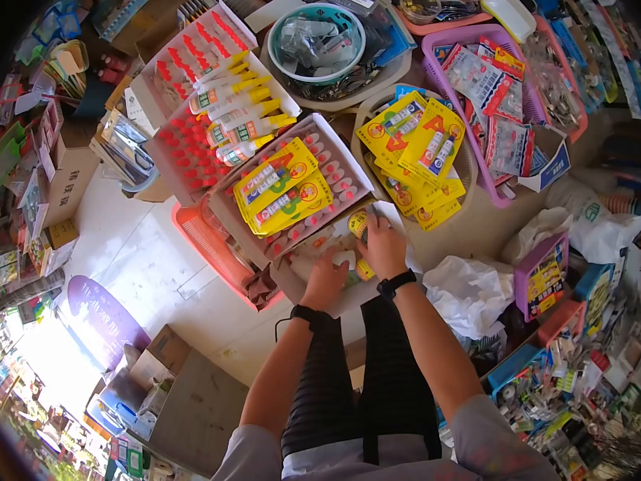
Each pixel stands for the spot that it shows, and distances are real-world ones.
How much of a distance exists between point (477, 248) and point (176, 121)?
1.375m

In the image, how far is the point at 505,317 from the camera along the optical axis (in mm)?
1080

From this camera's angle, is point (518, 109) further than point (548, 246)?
No

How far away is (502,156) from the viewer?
1.444ft

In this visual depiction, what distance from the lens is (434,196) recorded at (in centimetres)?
45.9

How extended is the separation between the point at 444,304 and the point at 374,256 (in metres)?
0.659

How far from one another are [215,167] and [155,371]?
1239 mm

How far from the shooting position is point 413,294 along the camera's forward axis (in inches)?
14.71

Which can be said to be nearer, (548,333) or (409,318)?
(409,318)

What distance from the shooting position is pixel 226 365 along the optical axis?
1253 mm

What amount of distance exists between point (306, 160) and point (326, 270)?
0.652ft

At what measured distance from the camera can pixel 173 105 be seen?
1.409ft

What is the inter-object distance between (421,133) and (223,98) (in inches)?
13.70

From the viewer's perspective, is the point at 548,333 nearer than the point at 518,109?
No

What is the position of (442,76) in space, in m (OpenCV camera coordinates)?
(0.240, -0.336, 0.372)

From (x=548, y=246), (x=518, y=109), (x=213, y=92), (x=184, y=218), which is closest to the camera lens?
(x=213, y=92)

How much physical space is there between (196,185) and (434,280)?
3.278 feet

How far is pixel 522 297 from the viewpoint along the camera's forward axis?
840 millimetres

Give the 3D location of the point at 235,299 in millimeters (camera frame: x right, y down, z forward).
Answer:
(-454, 311, 1234)

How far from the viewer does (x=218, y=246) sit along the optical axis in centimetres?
78.1

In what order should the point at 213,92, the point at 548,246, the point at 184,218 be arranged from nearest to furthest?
the point at 213,92, the point at 184,218, the point at 548,246

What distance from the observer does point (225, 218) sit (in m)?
0.446

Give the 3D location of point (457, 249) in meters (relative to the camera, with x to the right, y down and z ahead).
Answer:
(0.667, 0.040, 1.075)
